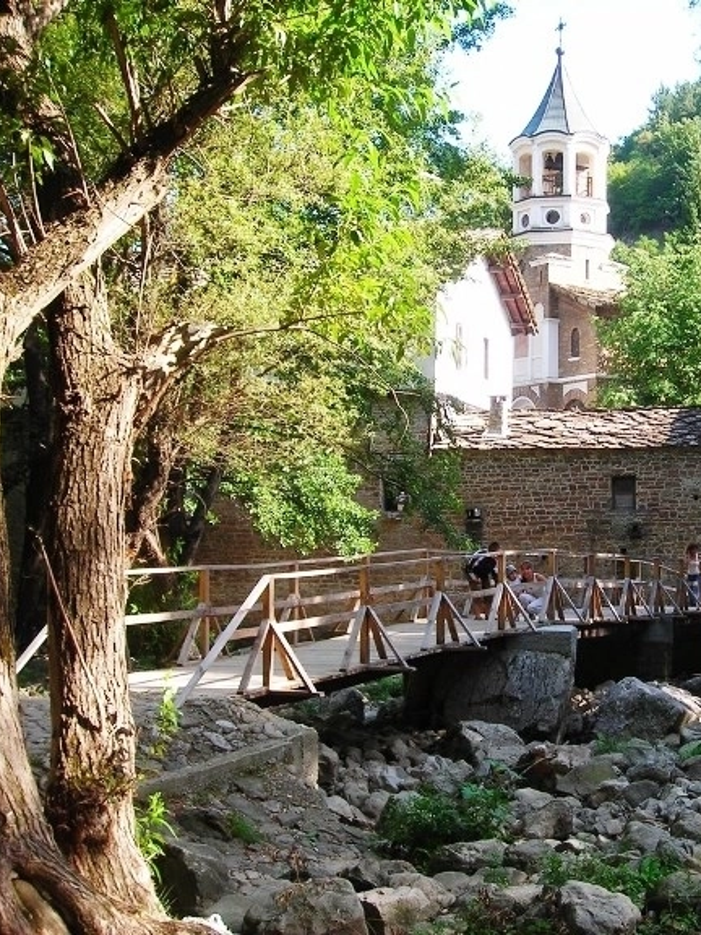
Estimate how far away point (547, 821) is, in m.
9.477
